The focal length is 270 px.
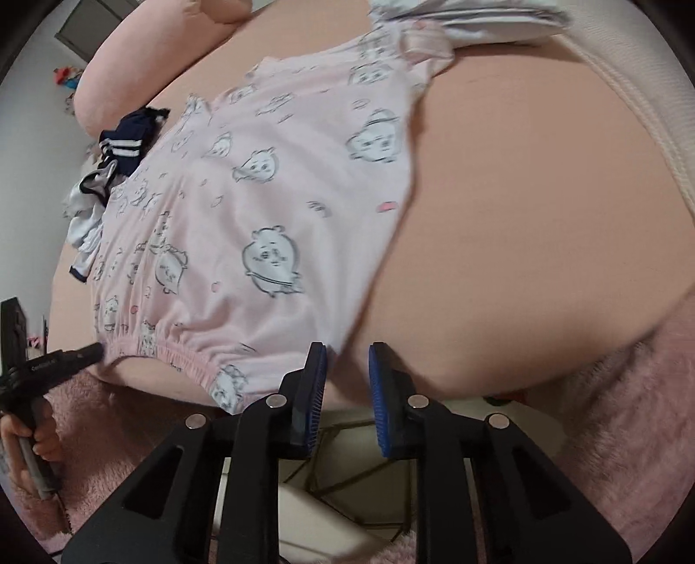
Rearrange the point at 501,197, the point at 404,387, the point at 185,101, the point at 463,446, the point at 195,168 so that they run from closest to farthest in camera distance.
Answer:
1. the point at 463,446
2. the point at 404,387
3. the point at 501,197
4. the point at 195,168
5. the point at 185,101

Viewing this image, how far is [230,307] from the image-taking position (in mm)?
153

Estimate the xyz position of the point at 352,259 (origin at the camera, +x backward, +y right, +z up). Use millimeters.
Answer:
(-138, 3, 13)

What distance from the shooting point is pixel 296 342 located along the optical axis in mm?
137

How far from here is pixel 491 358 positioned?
0.357 feet

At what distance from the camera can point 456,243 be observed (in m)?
0.129

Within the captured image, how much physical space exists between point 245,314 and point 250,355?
0.024 m

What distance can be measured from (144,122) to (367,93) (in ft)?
1.635

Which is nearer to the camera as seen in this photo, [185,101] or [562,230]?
[562,230]

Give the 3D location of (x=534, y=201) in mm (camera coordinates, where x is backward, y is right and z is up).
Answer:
(-118, 106, 47)

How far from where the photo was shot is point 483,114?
14.3 centimetres

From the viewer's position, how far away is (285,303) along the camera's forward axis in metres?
0.142

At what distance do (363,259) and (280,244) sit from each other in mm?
51

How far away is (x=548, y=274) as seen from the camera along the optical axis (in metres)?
0.108

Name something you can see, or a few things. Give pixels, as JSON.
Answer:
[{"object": "pink pillow", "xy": [143, 57]}]

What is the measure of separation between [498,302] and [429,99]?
15.8 centimetres

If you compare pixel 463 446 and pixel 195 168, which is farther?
pixel 195 168

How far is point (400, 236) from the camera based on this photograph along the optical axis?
0.141 metres
